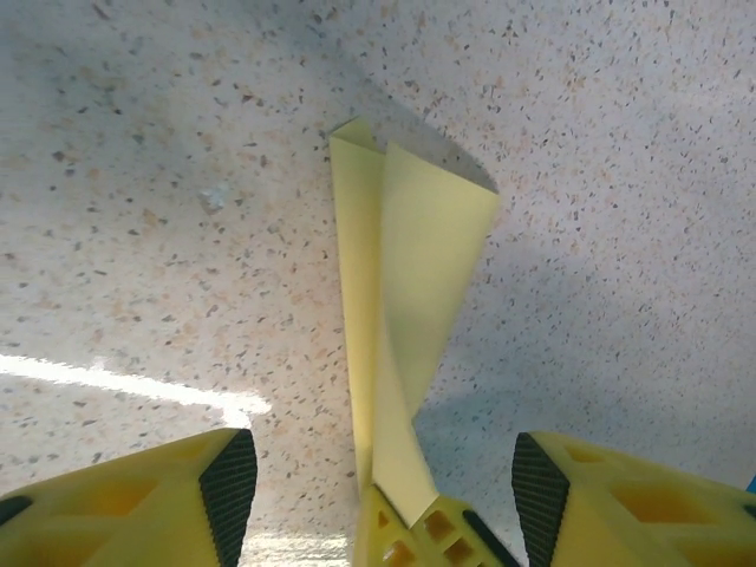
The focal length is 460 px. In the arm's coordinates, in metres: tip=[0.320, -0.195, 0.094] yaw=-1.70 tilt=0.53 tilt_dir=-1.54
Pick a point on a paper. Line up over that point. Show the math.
Paper: pixel (414, 223)
Where the gripper would land: (264, 300)
Gap right in the picture ~ 0.060 m
Gap up in the picture ~ 0.020 m
Picture right, in the arm's axes = (cos(yaw), sin(yaw)) = (cos(-1.70), sin(-1.70)) = (-0.129, -0.992)
Picture up, in the arm's axes = (-sin(yaw), cos(yaw)) = (0.992, -0.129)
Move = gap right * picture right + gap up * picture up = 0.060 * (-0.129, -0.992) + 0.020 * (0.992, -0.129) = (0.012, -0.062) m
Target = tip + move = (0.320, -0.195) + (0.012, -0.062) = (0.332, -0.257) m
Distance to move = sqrt(0.012**2 + (-0.062)**2) = 0.063 m
Lined up before the move (within 0.02 m)? 0.063 >= 0.02, so no
